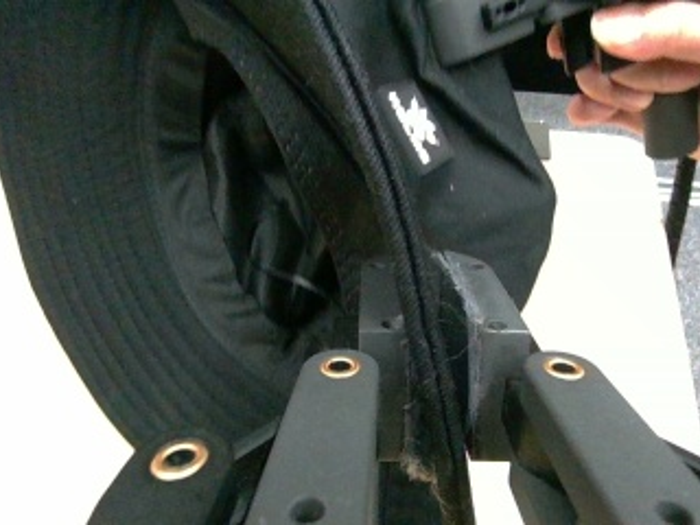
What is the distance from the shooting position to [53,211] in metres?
0.187

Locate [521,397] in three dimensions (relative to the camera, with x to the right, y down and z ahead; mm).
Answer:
(26, 21, 71)

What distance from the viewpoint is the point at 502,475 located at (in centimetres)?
21.7

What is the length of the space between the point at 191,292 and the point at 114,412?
5.5 cm

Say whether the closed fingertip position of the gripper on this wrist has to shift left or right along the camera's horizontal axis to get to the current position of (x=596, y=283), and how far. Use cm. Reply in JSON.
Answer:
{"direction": "right", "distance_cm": 13.2}

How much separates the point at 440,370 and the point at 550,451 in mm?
23

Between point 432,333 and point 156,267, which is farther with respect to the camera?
point 156,267

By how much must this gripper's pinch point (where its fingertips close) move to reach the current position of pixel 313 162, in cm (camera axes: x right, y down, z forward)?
(-2.7, -3.6, 2.4)

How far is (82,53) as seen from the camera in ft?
0.567

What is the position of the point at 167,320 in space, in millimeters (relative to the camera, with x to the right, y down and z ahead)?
(-75, 24, 200)

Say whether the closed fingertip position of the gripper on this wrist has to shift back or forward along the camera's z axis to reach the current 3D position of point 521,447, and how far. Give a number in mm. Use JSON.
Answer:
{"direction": "back", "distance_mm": 39}

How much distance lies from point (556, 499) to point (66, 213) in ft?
0.628

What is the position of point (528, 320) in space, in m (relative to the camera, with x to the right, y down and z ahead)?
(0.103, 0.033, 0.267)

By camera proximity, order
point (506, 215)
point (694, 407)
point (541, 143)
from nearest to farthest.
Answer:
point (506, 215)
point (694, 407)
point (541, 143)

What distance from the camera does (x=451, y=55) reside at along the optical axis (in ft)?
0.562

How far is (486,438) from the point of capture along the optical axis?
8.3cm

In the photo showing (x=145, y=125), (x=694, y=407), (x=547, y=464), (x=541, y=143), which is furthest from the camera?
(x=541, y=143)

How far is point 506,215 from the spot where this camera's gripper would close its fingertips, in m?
0.070

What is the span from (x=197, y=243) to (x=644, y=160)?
0.327 m

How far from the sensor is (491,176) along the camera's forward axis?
16.7 cm

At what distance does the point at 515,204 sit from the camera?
0.166m

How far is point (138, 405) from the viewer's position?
0.631 ft

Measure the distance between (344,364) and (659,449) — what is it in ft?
0.141

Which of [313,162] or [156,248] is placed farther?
[156,248]

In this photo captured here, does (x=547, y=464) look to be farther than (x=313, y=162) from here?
No

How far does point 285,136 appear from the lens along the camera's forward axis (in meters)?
0.135

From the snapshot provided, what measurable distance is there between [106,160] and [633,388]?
26.7 centimetres
